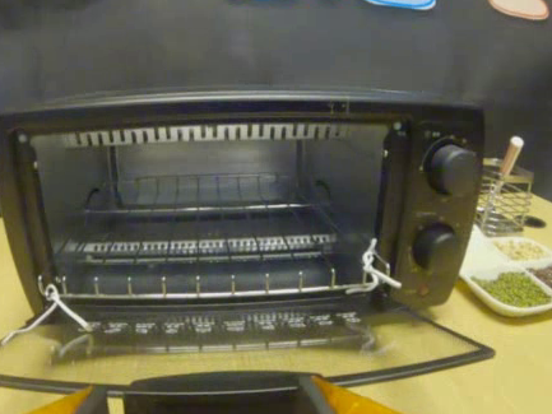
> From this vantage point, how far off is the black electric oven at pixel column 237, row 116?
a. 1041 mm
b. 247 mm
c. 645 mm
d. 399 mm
b
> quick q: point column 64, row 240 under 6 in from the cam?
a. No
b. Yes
a
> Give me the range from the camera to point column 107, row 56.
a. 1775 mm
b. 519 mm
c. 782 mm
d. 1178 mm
b
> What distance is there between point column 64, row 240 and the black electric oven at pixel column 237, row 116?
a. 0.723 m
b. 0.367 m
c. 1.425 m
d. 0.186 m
d
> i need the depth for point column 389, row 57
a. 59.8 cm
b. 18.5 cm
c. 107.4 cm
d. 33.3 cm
a
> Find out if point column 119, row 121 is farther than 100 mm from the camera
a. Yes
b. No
a
